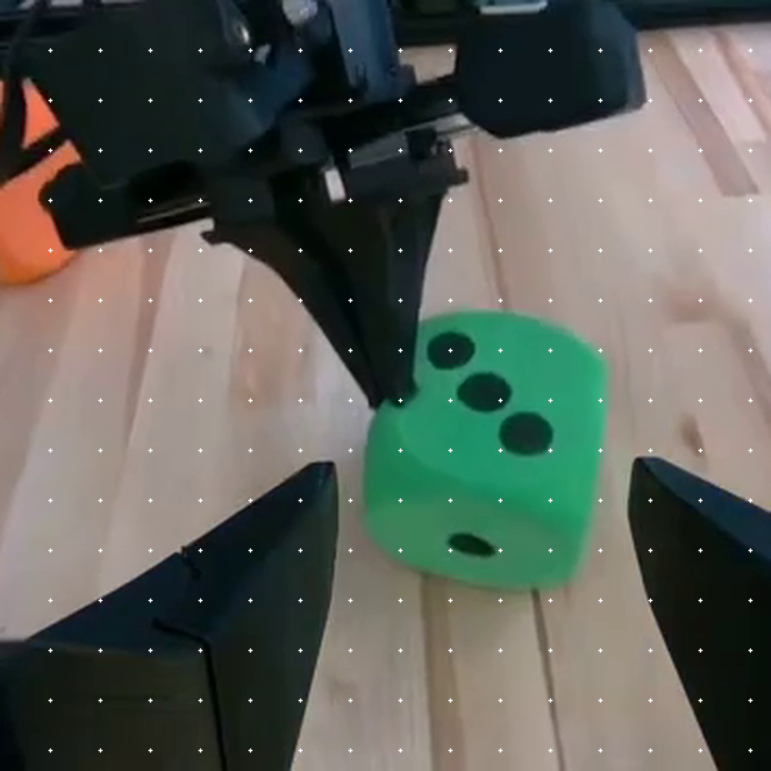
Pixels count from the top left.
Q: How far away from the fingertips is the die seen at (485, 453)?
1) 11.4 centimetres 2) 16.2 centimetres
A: 1)
